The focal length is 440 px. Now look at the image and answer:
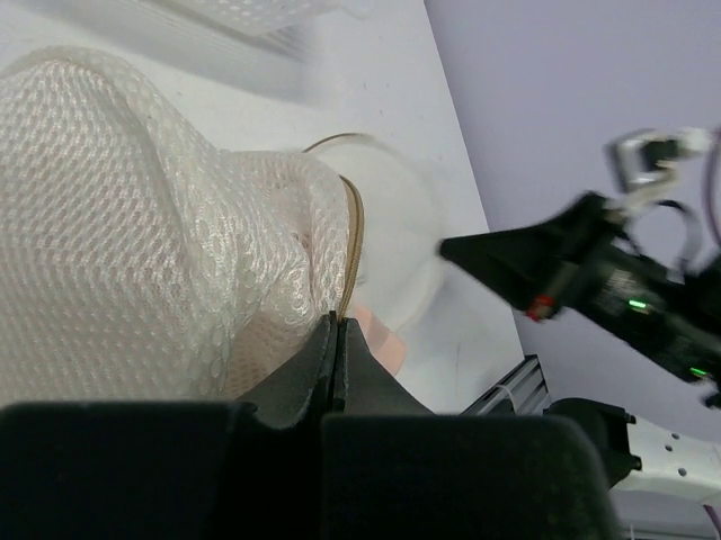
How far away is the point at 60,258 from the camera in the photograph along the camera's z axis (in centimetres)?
14.5

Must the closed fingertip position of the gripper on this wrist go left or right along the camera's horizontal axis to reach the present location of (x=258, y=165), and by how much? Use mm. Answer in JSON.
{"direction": "left", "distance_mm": 33}

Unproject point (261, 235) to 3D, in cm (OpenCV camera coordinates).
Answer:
(-3.3, -1.3, 15.0)

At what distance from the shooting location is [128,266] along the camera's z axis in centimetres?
14.5

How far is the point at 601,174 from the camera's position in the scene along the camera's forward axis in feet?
2.238

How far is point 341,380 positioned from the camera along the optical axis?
91 millimetres

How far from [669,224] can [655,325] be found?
441 millimetres

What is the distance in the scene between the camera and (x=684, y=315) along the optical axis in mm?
285

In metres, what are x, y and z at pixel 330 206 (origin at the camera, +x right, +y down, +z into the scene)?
(-0.010, -0.024, 0.161)

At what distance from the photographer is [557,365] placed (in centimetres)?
74.5

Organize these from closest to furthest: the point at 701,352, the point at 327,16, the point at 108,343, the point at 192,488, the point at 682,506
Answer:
the point at 192,488 → the point at 108,343 → the point at 701,352 → the point at 327,16 → the point at 682,506

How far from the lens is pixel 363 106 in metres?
0.508

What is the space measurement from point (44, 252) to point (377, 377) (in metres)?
0.124

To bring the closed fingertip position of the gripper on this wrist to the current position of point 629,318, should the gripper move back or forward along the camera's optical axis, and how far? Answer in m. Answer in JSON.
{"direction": "forward", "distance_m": 0.152}

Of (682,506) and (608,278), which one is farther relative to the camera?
(682,506)

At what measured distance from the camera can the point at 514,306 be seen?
1.075 ft

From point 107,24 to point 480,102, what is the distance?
64.7 cm

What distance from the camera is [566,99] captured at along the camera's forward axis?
0.702m

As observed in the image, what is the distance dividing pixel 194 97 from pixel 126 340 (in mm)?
231

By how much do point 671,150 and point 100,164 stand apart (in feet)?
1.099

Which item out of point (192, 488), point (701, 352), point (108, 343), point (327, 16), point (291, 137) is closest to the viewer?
point (192, 488)

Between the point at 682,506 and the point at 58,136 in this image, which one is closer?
the point at 58,136

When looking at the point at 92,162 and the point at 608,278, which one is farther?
the point at 608,278

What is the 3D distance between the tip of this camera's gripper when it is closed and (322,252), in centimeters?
2.6

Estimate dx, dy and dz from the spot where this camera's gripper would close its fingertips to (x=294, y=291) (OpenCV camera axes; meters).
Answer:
(-0.016, -0.011, 0.000)

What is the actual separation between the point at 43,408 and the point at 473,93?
2.802 feet

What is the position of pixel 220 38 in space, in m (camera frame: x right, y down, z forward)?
(-0.111, -0.188, 0.350)
